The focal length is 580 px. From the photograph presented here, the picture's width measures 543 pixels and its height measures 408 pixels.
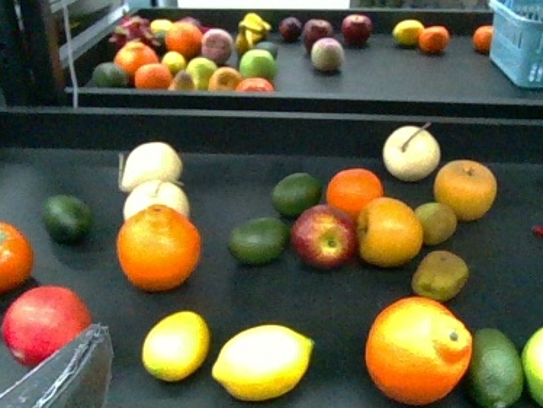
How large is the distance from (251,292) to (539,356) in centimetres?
32.4

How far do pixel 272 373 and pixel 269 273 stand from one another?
0.705 ft

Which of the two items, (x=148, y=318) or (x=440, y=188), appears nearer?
(x=148, y=318)

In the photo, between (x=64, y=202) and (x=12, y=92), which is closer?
(x=64, y=202)

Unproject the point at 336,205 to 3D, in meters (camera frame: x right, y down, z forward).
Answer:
(0.090, 0.002, 0.796)

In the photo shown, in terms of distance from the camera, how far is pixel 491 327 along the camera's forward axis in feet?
2.082

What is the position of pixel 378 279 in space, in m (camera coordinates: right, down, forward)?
(0.132, 0.093, 0.708)

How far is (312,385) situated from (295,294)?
0.148 meters

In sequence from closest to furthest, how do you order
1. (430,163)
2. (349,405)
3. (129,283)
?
(349,405)
(129,283)
(430,163)

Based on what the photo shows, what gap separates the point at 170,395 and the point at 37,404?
50.6 cm

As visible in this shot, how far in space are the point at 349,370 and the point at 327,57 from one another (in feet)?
3.420

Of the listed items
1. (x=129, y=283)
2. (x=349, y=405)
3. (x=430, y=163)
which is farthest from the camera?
(x=430, y=163)

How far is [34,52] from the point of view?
1.080m

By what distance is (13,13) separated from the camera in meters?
1.038

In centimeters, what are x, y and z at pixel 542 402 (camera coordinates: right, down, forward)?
(25.0, 18.3, 51.6)

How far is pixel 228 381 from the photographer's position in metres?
0.525

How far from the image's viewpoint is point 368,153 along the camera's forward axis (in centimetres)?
99.1

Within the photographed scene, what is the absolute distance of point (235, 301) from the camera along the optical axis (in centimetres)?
67.9

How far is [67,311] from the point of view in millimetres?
575

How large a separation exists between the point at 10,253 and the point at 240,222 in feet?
0.983

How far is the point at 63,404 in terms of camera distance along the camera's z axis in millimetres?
82

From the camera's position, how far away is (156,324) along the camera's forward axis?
644 mm

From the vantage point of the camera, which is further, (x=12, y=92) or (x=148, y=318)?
(x=12, y=92)
